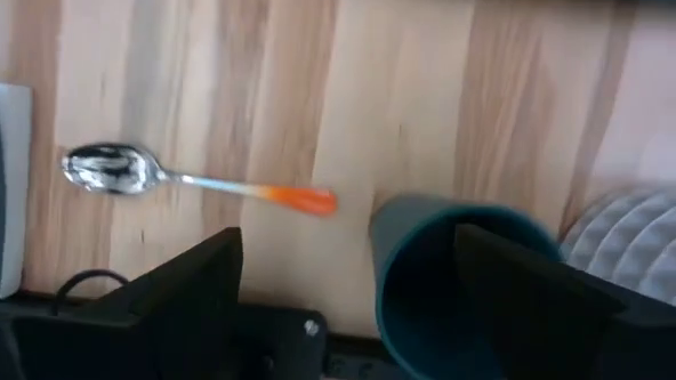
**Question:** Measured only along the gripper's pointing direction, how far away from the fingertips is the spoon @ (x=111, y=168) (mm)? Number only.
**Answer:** 128

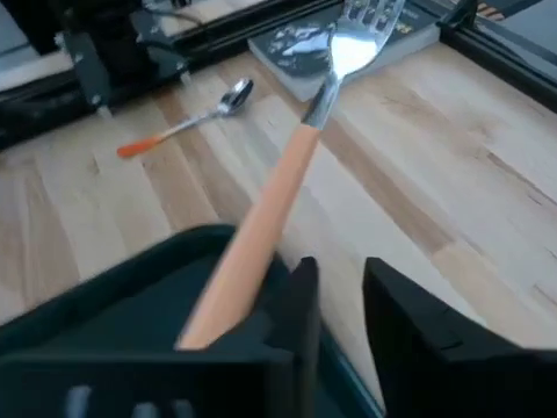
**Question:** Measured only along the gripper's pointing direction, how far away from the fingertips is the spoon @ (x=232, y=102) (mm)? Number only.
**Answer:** 370

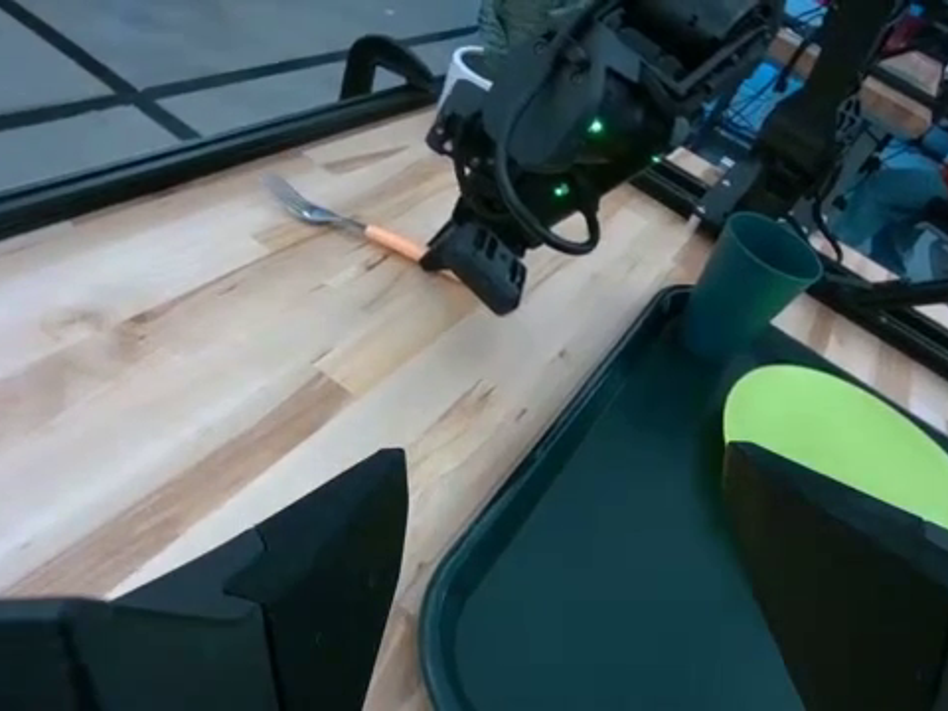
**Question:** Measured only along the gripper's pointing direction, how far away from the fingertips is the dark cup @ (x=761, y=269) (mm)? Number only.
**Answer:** 368

